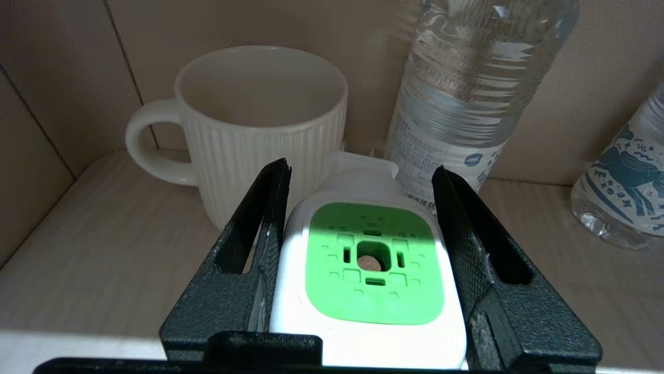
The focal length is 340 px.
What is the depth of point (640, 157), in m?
0.214
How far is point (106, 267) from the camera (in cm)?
21.7
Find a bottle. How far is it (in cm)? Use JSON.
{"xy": [487, 43], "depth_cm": 14.6}
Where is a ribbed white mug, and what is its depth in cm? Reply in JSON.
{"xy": [257, 107], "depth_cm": 22.4}
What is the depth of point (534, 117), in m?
0.238
